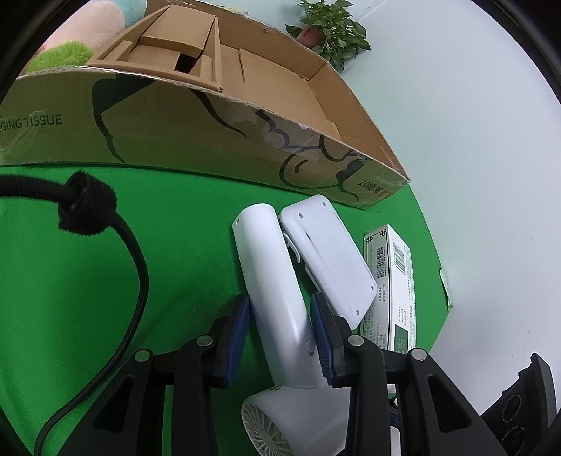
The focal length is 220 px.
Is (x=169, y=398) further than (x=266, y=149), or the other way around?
(x=266, y=149)

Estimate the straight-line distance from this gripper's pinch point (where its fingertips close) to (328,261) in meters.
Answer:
0.043

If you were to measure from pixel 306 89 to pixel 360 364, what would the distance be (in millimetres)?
420

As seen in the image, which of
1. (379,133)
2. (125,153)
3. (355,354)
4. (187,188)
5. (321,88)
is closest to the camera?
(355,354)

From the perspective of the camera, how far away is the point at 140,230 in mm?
101

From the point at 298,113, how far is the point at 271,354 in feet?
0.939

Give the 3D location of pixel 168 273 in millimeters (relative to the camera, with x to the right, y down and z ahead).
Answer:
(-60, 16, 103)

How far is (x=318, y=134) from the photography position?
0.121 m

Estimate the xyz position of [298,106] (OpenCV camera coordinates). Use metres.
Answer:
(0.026, -0.199, 0.269)

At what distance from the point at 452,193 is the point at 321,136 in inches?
22.36

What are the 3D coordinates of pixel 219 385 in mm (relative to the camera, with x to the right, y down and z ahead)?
(-21, 49, 61)

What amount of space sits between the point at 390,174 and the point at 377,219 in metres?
0.106

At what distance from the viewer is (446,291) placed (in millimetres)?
413

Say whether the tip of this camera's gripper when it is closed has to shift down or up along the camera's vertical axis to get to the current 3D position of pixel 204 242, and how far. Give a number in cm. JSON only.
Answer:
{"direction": "up", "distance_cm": 3.5}

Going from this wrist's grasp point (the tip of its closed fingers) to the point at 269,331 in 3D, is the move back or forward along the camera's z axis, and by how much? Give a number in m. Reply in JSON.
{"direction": "back", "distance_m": 0.026}

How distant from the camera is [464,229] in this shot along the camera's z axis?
1.410 feet

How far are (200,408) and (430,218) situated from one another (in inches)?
26.16

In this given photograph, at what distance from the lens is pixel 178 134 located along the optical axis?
96 mm

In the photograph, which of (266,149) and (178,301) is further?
(266,149)

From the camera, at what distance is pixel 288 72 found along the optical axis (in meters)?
0.317

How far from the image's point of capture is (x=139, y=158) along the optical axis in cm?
10.2

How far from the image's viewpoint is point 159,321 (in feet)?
0.298

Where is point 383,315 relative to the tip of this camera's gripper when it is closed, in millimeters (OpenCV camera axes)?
(84, 25, 26)

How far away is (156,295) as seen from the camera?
0.311 ft

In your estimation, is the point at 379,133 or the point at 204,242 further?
the point at 379,133

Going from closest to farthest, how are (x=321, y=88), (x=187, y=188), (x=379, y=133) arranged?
(x=187, y=188) < (x=379, y=133) < (x=321, y=88)

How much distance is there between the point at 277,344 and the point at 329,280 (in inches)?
2.36
